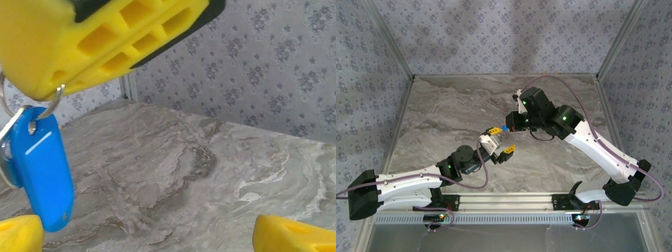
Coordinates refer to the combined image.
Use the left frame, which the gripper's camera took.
Q: What depth does the camera see the keys located at column 43, row 169 at? In inches, please. Return JSON.
A: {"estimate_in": 3.2}
Q: The keys located at column 43, row 169 — how wide is it in reality? In inches, please. Return JSON.
A: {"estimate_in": 0.8}
